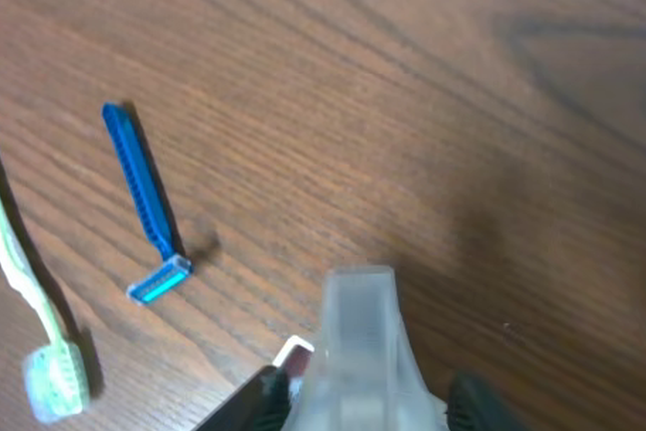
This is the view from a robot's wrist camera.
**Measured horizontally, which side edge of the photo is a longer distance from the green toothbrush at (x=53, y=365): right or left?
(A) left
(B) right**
B

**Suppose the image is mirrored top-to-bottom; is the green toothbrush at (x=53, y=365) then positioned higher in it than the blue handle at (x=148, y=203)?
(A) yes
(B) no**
A

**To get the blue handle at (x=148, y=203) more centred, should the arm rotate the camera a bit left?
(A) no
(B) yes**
B

